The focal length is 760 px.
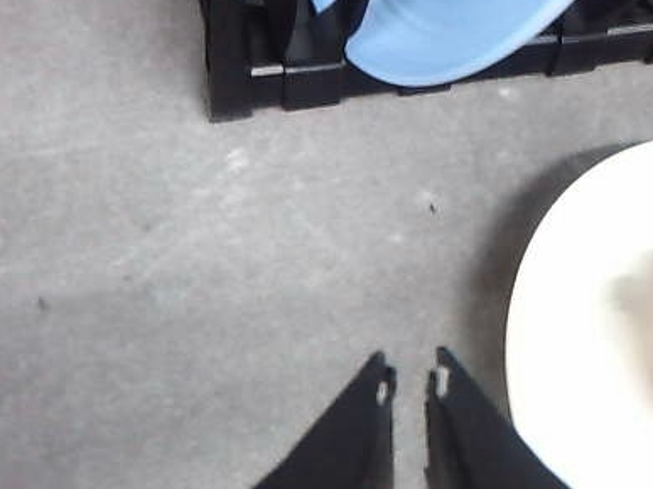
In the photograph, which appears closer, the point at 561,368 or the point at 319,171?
the point at 561,368

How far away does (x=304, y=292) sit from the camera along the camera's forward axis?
0.292m

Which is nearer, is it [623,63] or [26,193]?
[26,193]

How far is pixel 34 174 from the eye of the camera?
29.4 cm

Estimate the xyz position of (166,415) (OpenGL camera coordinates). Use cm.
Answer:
(-5.3, -5.7, -27.1)

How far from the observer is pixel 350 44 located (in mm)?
298

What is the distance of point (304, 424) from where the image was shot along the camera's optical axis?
0.904ft

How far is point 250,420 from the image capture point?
274 millimetres

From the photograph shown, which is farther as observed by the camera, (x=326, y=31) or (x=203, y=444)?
(x=326, y=31)

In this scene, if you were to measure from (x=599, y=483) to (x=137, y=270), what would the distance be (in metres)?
0.184

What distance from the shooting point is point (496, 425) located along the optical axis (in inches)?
3.93

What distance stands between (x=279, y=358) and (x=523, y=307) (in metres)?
0.092

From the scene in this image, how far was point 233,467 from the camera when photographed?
0.268 metres

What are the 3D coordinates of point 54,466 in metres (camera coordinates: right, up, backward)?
(-0.085, -0.070, -0.262)

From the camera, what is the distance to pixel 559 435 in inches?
10.96

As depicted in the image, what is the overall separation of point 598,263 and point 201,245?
158mm

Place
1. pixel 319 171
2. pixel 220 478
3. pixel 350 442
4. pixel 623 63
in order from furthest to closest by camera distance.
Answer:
pixel 623 63 > pixel 319 171 > pixel 220 478 > pixel 350 442

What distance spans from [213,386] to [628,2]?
0.225 m

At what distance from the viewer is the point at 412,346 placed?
29.0 centimetres

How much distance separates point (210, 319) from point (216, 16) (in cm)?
10.7

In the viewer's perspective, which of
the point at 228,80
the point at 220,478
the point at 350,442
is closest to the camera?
the point at 350,442

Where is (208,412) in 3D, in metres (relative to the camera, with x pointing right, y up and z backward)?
(-0.040, -0.057, -0.273)

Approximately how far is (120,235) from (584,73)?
0.217 metres
